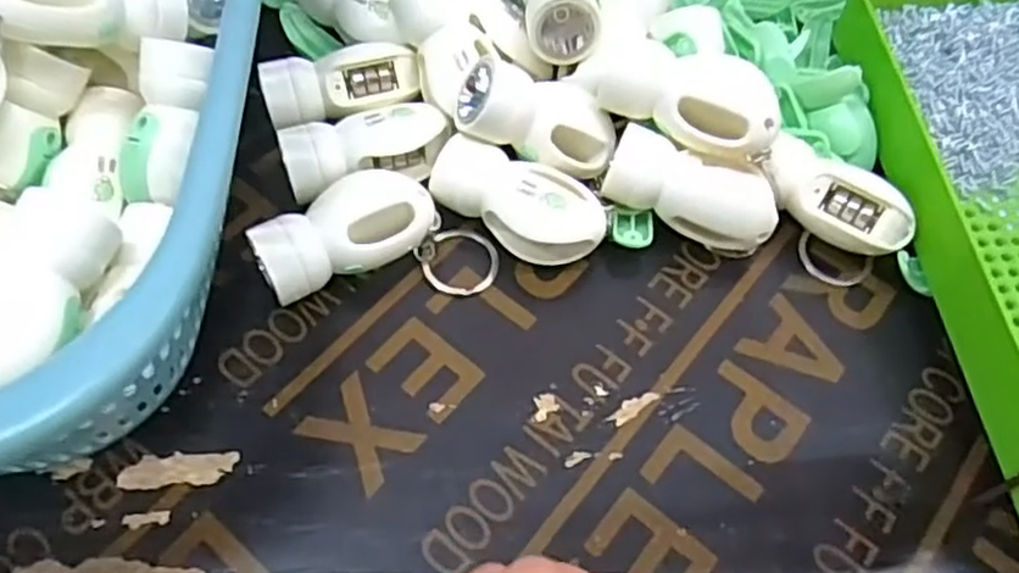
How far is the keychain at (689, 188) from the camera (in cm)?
30.2
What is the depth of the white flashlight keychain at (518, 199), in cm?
30.0
